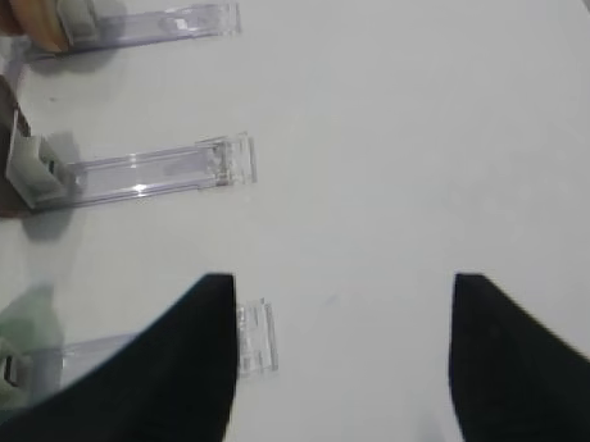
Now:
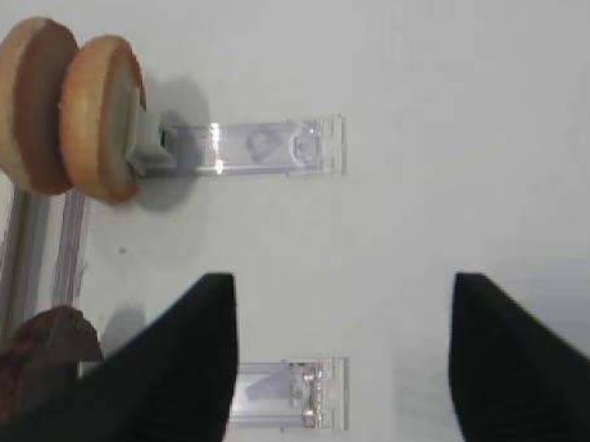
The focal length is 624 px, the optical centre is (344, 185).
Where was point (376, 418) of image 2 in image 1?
[280, 173]
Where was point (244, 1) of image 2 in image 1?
out of view
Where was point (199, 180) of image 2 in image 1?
[120, 50]
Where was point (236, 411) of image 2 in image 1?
[157, 188]
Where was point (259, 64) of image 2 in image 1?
out of view
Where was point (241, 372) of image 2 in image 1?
[161, 161]
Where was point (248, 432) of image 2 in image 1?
[168, 200]
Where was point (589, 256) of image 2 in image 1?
[435, 51]
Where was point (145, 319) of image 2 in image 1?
[73, 141]
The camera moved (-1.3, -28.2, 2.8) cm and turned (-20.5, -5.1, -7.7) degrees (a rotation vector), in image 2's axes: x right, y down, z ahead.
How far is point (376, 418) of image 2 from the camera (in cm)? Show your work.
In image 1: (280, 173)
Lens distortion: small
With the camera's turn undone = (280, 173) rotated by (20.5, 5.1, 7.7) degrees = (352, -66)
Parallax in y = -66 − 418 = -484 px
Pixels from centre = -66 − 185 = -251 px
Depth = (focal length × move down − pixels from centre × move ahead) / parallax = (624 × (-28.2) − (-251) × 2.8) / (-484) = (-17596.8 − (-702.8)) / (-484) = -16894 / (-484) = 34.9 cm
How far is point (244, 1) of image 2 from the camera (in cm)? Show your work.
In image 1: out of view, so can't triangulate
Estimated depth ≈ 42.7 cm
